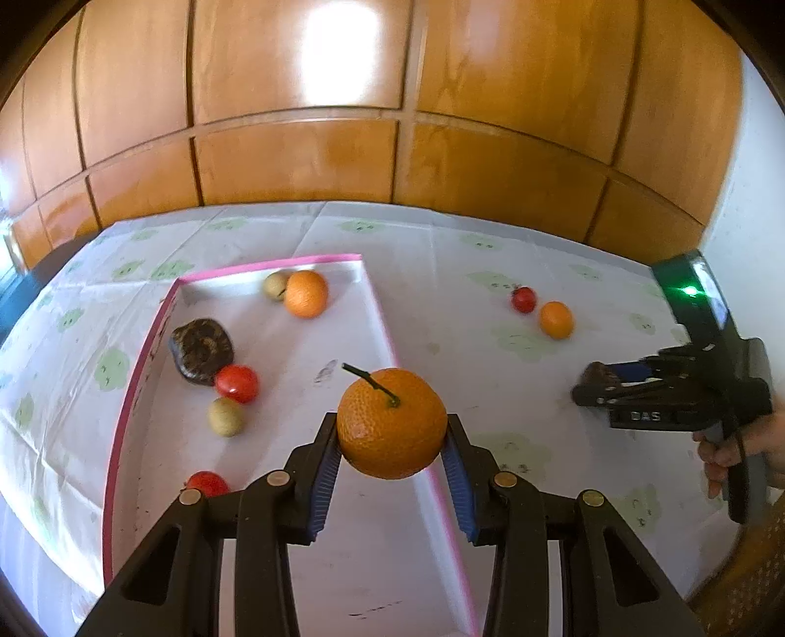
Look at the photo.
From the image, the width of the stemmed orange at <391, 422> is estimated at 0.040 m.
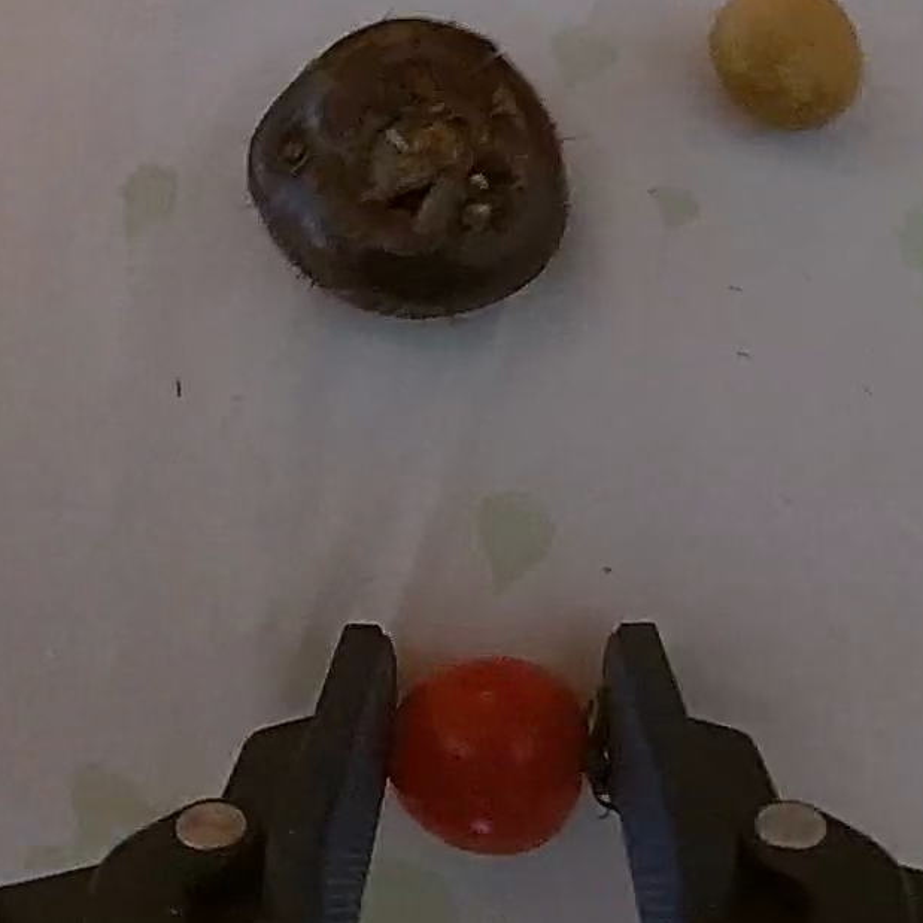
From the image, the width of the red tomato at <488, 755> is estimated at 0.022 m.
